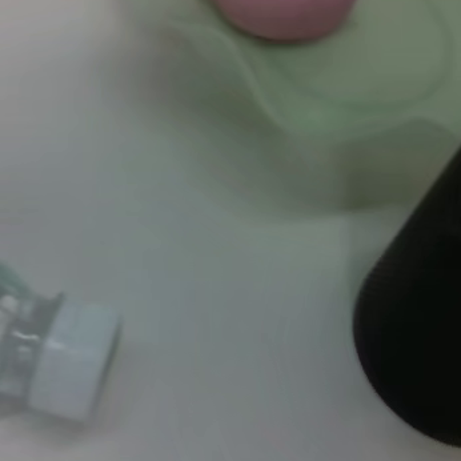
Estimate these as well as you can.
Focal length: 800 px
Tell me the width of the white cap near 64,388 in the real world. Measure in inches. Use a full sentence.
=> The real-world width of the white cap near 64,388 is close to 0.7 inches.
